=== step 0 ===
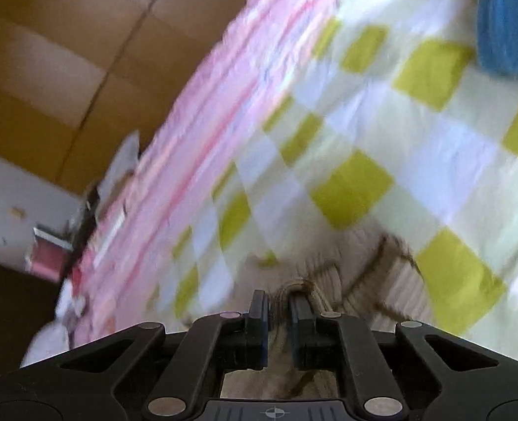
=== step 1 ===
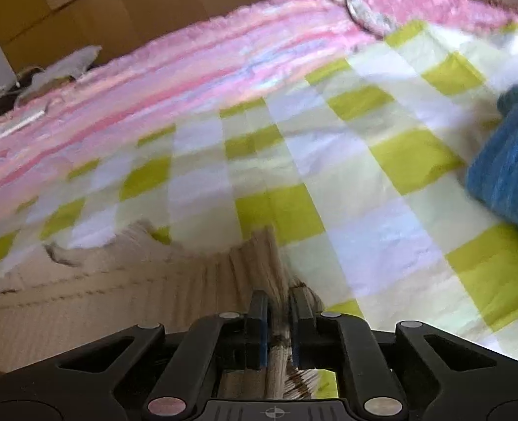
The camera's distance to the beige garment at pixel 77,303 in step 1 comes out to 24.0 cm.
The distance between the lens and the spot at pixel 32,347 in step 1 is 20.6 cm.
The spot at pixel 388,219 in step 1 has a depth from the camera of 22.3 cm.
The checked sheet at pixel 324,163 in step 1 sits 28.3 cm from the camera.
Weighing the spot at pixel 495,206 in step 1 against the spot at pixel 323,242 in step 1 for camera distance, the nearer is the spot at pixel 495,206 in step 1.
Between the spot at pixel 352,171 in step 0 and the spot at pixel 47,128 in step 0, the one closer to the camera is the spot at pixel 352,171 in step 0.
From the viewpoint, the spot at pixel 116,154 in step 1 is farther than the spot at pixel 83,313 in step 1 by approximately 20.7 cm.
